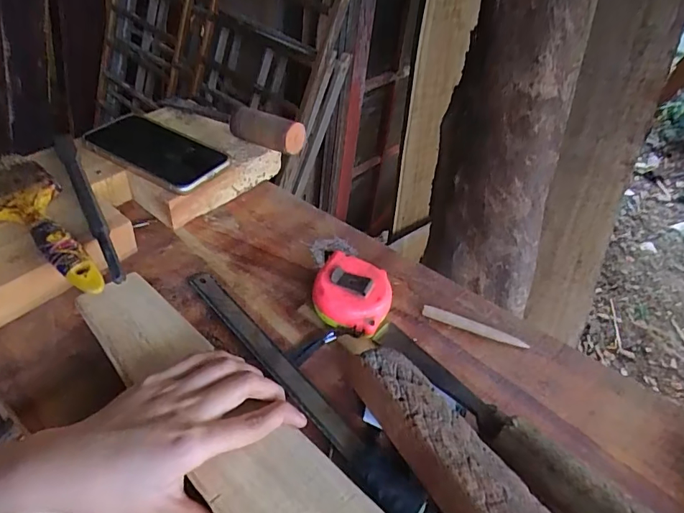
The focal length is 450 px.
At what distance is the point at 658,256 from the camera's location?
2286mm

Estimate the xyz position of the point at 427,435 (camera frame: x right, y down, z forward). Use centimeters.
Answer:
(5.2, 11.1, 28.4)

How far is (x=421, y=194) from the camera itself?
143.9 centimetres

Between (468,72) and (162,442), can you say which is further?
(468,72)

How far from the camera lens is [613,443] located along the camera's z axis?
0.34 metres

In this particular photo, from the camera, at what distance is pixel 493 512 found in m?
0.26

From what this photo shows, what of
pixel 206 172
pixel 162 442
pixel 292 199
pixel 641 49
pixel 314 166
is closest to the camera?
pixel 162 442

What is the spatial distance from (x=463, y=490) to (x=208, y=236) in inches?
12.10

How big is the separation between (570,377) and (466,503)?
0.17 meters

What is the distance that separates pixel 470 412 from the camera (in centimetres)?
32.8

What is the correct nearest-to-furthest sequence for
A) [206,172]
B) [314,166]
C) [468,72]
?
[206,172]
[468,72]
[314,166]

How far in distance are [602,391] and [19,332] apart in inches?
18.16

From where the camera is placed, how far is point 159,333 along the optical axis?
32.2cm

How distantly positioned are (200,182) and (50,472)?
267 millimetres

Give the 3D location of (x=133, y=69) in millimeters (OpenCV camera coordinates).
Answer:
(-742, -665, 1533)

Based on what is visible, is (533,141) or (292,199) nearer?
(292,199)

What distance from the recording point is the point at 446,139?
126.6cm

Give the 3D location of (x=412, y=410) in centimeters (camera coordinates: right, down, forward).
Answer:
(4.5, 10.0, 29.5)

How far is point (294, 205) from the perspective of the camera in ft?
1.61

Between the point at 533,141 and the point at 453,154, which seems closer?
the point at 533,141

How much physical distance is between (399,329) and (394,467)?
4.83 inches

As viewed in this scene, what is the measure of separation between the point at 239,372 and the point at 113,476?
8.9 centimetres

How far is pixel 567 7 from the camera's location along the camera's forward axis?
0.89m
